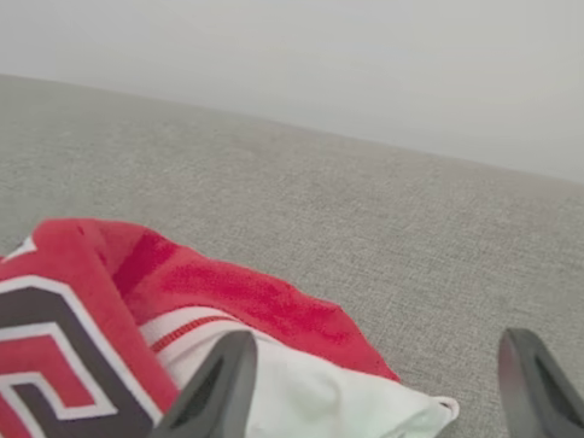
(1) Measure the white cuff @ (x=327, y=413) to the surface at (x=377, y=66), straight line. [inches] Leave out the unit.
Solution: 18.0
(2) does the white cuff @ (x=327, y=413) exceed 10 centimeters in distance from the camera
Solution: yes
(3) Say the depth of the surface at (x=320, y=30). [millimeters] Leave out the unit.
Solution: 563
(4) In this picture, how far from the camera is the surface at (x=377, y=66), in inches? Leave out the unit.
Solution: 21.8
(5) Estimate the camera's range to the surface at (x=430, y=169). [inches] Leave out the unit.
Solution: 14.7
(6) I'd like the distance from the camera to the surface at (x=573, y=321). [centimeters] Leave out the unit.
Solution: 24.3
